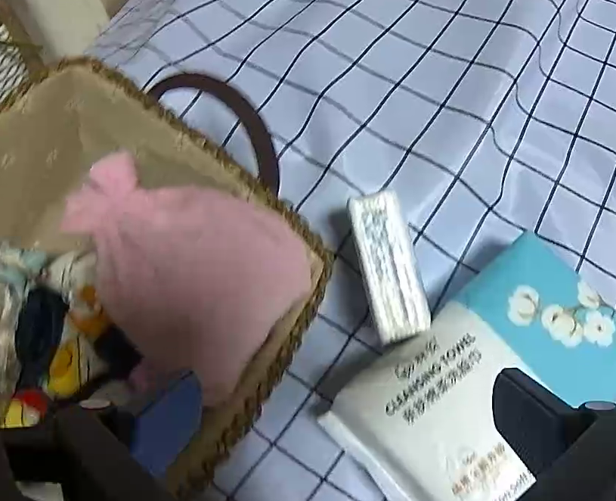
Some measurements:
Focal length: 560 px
[request] The bedsheet @ (563, 43) is how far from the camera?
[reply] 14.9 in
[request] Farther one, the surface at (314, 81) or the blue tissue pack @ (578, 338)?
[reply] the surface at (314, 81)
[request] Find the depth of the surface at (233, 340).
[reply] 9.2 in
[request] So which is further, the surface at (395, 206) or the surface at (255, 302)?
[reply] the surface at (395, 206)
[request] Does the surface at (126, 188) sit beyond the 7 in mark from the camera?
[reply] yes
[request] How do the surface at (513, 290) and the surface at (202, 222) compare, which is closer to the camera?
[reply] the surface at (202, 222)
[request] Judging from the image, how far is the surface at (202, 222) from the blue tissue pack @ (578, 338)?
[reply] 7.4 in
